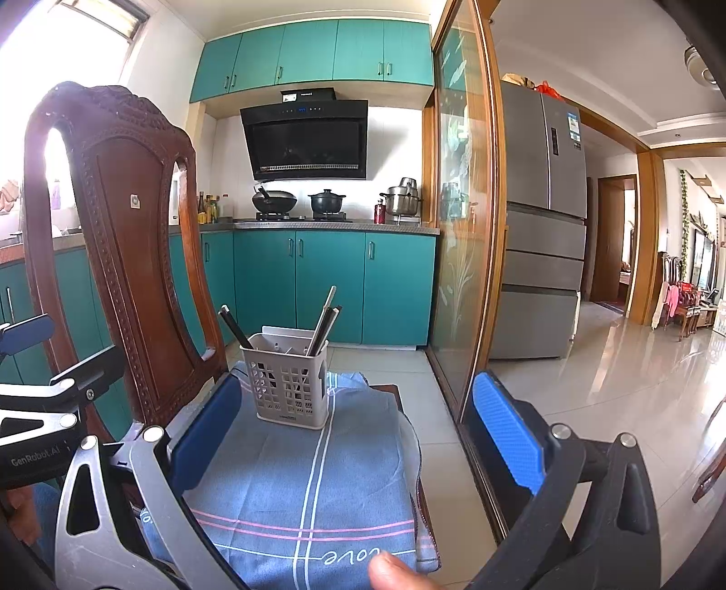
Q1. camera to the spot at pixel <477, 157> distance pls
A1. 3 feet

Q2. Length of the straight line joining the spot at pixel <586, 356> and the spot at pixel <310, 236>?
A2. 7 feet

Q3. Could you estimate how far the spot at pixel <586, 356> is from the camera?
A3. 5 feet

Q4. Is the spot at pixel <234, 128> at a shallower depth than the spot at pixel <448, 282>?
A4. no

Q5. Is it the spot at pixel <368, 61> or the spot at pixel <440, 514> that's farther from the camera?
A5. the spot at pixel <368, 61>

